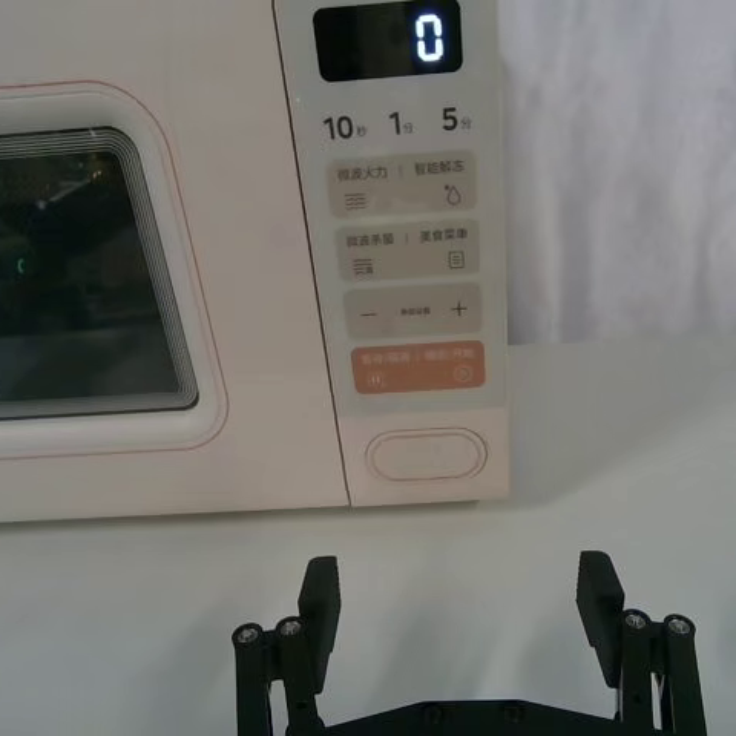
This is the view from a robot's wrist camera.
distance from camera to the orange key: 27.3 centimetres
estimated width of the orange key: 2.3 centimetres
the orange key major axis length: 5.9 centimetres
straight-line distance the orange key located at column 419, row 370 to the display located at column 428, row 39: 13.2 centimetres
the display distance from viewpoint: 21.7 centimetres
